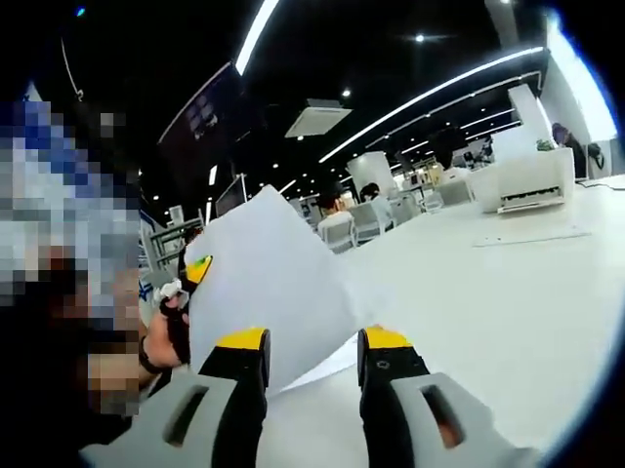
Could you estimate how far pixel 158,197 is from the camera?
Depth: 3.80 m.
Could you estimate how far pixel 414,256 is from the camera?
Depth: 0.43 m.
Could you estimate how far the single sheet seen at 269,283 is from the camera?
Depth: 0.23 m.
Could you estimate how far pixel 451,259 is from the camera?
Depth: 0.33 m.
